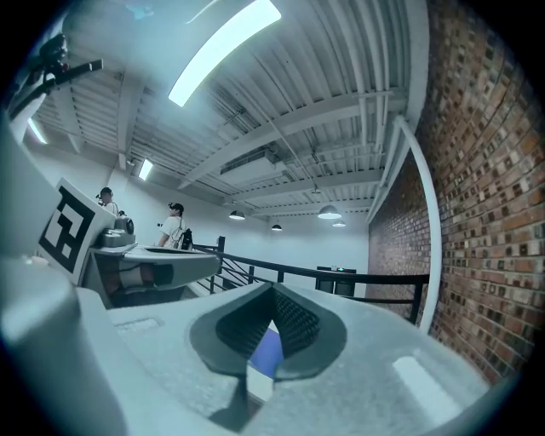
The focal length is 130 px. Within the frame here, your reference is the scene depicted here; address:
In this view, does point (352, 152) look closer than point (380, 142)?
No

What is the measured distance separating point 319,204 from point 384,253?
2936mm

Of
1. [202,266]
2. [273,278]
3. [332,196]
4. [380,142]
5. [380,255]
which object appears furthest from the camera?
[273,278]

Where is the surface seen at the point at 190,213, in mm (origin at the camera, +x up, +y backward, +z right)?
(201, -4173, -2988)

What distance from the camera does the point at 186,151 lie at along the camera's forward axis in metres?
2.37

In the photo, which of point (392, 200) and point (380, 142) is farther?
point (392, 200)

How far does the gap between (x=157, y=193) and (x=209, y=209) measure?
6.579ft

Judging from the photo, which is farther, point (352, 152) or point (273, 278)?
point (273, 278)

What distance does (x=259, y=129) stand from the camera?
176.1 centimetres

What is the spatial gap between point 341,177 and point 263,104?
2277 millimetres

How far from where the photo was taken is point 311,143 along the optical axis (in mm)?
2043

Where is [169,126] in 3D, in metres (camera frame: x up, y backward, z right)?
(1.655, -1.635, -1.851)

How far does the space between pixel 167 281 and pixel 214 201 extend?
213.09 inches

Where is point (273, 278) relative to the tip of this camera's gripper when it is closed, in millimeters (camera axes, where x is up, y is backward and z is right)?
(-3057, -6320, 24)

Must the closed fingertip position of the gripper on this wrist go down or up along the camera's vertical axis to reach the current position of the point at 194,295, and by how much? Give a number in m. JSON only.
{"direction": "down", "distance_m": 1.473}

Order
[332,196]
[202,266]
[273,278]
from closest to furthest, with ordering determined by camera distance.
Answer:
[202,266], [332,196], [273,278]

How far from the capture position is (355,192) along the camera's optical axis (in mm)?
3670

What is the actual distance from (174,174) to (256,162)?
3.00 m

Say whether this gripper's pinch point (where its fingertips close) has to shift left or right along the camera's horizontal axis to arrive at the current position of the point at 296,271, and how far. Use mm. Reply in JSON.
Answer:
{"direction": "right", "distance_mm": 258}

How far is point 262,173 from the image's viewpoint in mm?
2561

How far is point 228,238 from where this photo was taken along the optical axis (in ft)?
17.97

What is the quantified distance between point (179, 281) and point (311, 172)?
3.26 m

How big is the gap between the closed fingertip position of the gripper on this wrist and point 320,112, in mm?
1773

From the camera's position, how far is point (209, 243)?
4732 mm

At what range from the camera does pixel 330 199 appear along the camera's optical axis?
14.812 ft

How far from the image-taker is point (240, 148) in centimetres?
193.9

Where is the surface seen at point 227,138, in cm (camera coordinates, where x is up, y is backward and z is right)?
(147.6, -206.8, -83.6)
